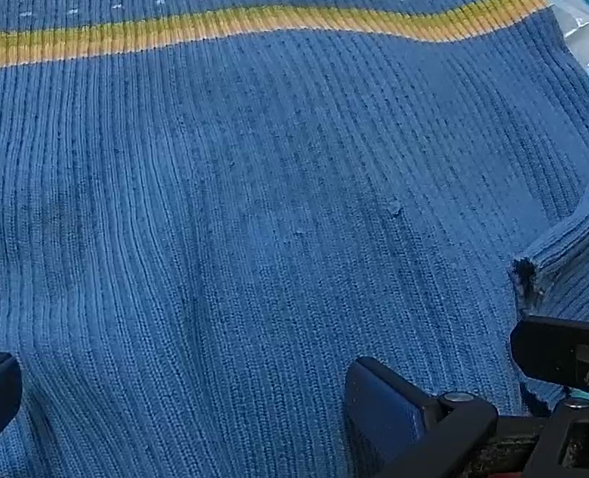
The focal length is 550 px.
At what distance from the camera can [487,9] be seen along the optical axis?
28.5cm

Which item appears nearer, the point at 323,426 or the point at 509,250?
the point at 323,426

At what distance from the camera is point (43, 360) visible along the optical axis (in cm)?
14.9

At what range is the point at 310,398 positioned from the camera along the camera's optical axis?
16.7cm

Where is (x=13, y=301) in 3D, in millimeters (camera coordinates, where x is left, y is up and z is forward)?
(92, -21, 163)

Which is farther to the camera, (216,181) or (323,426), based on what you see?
(216,181)

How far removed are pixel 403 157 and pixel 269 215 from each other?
6.1cm

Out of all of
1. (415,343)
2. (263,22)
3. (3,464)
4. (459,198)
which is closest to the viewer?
(3,464)

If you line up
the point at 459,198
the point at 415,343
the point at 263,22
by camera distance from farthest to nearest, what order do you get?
the point at 263,22 > the point at 459,198 > the point at 415,343

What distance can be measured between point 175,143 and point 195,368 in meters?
0.091

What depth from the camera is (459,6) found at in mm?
288

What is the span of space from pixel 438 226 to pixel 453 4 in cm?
16.8

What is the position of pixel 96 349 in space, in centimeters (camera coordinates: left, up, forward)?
(5.6, -3.2, 14.9)

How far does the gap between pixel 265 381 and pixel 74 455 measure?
0.062 m

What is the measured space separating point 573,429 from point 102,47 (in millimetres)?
230

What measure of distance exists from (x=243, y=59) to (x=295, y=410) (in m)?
0.147

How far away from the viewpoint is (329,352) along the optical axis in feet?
0.567

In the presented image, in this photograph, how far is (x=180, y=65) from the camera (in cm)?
22.3

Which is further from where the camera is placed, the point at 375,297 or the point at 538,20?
the point at 538,20

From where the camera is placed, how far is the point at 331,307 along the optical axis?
178mm

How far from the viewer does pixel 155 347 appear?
148 mm

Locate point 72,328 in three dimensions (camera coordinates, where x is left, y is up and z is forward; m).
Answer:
(0.066, -0.027, 0.154)

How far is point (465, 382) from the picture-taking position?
0.174 metres
